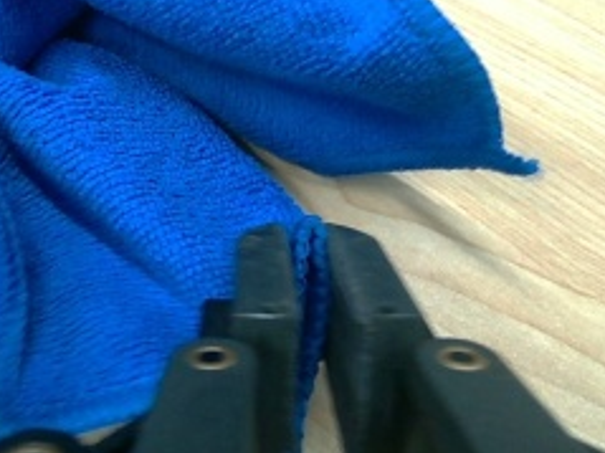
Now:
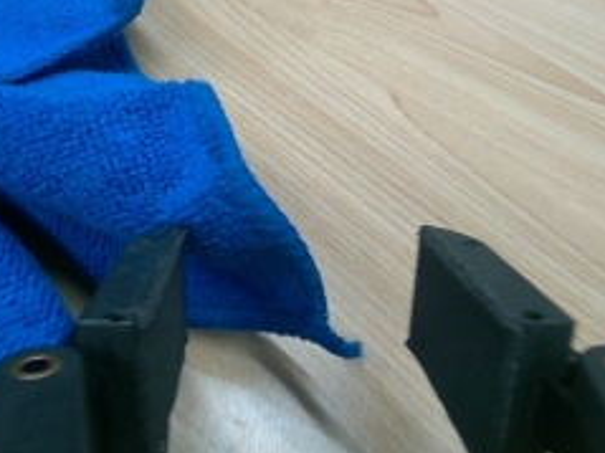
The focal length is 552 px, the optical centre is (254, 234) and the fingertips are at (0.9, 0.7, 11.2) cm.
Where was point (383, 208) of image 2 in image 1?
[508, 67]
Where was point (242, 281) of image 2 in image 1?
[410, 122]
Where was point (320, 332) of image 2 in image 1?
[494, 157]
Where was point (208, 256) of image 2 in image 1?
[390, 94]
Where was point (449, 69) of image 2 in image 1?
out of view
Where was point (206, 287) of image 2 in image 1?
[372, 134]
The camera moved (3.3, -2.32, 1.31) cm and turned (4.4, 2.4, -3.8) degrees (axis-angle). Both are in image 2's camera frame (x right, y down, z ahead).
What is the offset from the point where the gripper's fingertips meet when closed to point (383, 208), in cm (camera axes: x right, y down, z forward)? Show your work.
In image 1: (508, 67)
Lens distortion: small
Without the rotation = (508, 67) rotated by (-4.4, -2.4, 3.8) degrees = (485, 131)
Shift in x = 485 − 383 = 102 px
Pixels from centre = 485 − 254 = 231 px
Depth = (focal length × move right − pixels from centre × move ahead) / shift = (552 × 3.3 − 231 × 1.31) / 102 = (1821.6 − 302.61) / 102 = 1518.99 / 102 = 14.9 cm
Right of the camera = (x − centre x) × depth / focal length = (383 − 254) × 14.9 / 552 = 3.5 cm
Down from the camera = (y − centre y) × depth / focal length = (208 − 234) × 14.9 / 552 = -0.7 cm
Offset = (right, down, depth) − fingertips = (3.5, -0.7, 14.9) − (0.9, 0.7, 11.2) = (2.6, -1.4, 3.7) cm
Between the fingers? no
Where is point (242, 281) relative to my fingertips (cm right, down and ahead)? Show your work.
In image 1: (410, 122)
Lens distortion: small
Without the rotation = (410, 122) rotated by (-4.4, -2.4, 3.8) degrees = (389, 176)
Shift in x = 389 − 242 = 147 px
Pixels from centre = 389 − 254 = 135 px
Depth = (focal length × move right − pixels from centre × move ahead) / shift = (552 × 3.3 − 135 × 1.31) / 147 = (1821.6 − 176.85) / 147 = 1644.75 / 147 = 11.2 cm
Right of the camera = (x − centre x) × depth / focal length = (242 − 254) × 11.2 / 552 = -0.2 cm
Down from the camera = (y − centre y) × depth / focal length = (281 − 234) × 11.2 / 552 = 1.0 cm
Offset = (right, down, depth) − fingertips = (-0.2, 1.0, 11.2) − (0.9, 0.7, 11.2) = (-1.1, 0.3, 0.0) cm
Between the fingers? yes
